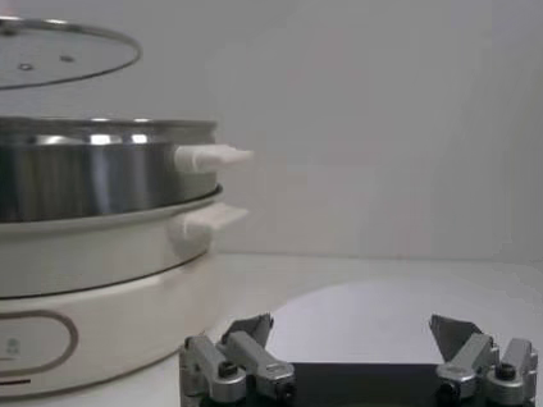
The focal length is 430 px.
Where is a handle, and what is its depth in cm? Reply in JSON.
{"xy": [197, 159], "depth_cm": 36.7}
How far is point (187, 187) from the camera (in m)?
0.383
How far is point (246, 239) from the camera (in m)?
0.747
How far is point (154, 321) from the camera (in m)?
0.376
